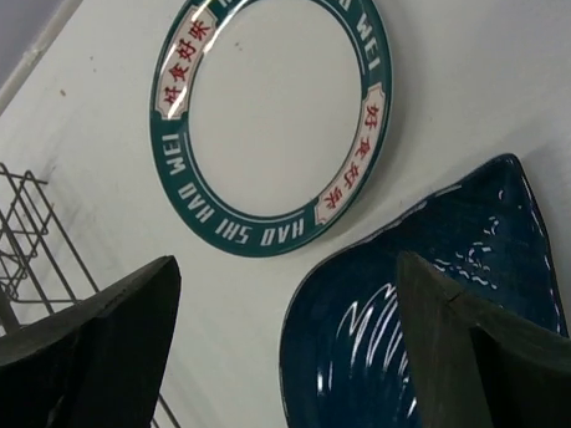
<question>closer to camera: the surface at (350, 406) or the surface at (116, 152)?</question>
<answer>the surface at (350, 406)</answer>
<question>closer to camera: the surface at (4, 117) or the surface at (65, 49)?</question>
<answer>the surface at (65, 49)</answer>
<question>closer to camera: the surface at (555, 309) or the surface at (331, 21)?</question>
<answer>the surface at (555, 309)</answer>
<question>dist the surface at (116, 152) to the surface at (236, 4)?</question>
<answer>approx. 17.9cm</answer>
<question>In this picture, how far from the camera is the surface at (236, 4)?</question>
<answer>approx. 34.1cm</answer>
